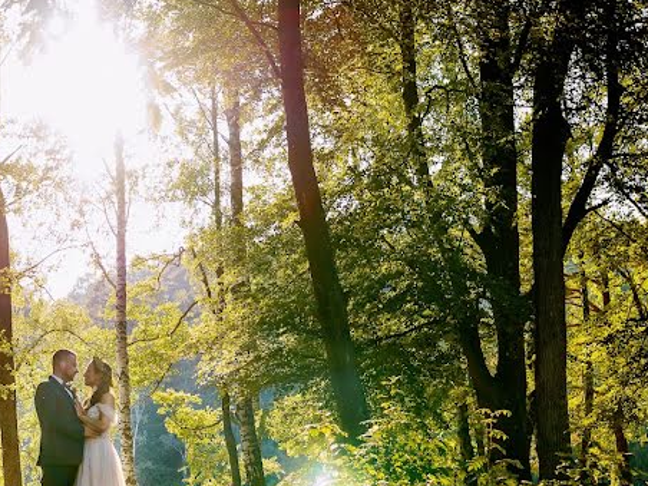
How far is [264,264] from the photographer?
13446 millimetres

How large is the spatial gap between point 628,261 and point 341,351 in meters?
10.7

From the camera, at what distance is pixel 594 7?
982 cm

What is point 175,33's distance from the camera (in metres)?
12.5

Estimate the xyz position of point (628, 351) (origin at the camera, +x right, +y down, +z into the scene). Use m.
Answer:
(5.71, 2.14, 14.22)

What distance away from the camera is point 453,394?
16.7 meters

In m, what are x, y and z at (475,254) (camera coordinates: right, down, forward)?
(2.91, 0.26, 14.32)

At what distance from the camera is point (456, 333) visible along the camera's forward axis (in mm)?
13375

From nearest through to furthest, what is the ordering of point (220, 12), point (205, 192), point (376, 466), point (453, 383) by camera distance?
1. point (376, 466)
2. point (220, 12)
3. point (453, 383)
4. point (205, 192)

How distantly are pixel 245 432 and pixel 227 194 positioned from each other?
300 inches

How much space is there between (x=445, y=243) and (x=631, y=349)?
174 inches

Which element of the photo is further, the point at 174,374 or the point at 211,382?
the point at 174,374

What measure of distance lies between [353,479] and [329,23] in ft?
28.8

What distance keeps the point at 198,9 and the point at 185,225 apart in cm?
1000

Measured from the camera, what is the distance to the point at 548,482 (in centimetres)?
511

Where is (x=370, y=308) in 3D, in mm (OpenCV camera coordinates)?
(814, 1242, 12940)

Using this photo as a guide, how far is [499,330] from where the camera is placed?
13.0 m

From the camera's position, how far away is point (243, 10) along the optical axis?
1161 cm

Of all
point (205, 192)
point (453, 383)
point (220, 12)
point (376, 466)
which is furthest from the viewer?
point (205, 192)

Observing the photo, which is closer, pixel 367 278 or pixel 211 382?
pixel 367 278

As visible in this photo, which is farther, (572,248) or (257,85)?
(572,248)

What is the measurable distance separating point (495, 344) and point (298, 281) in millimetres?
4735

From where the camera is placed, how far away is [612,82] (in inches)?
441
